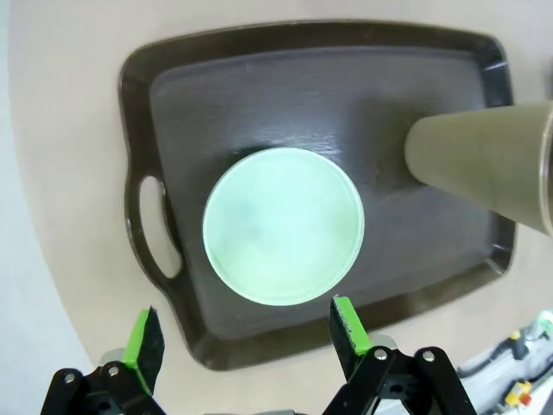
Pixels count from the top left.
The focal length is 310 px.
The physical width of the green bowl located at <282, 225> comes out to 0.116 m.
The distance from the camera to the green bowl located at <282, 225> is 0.262 m.
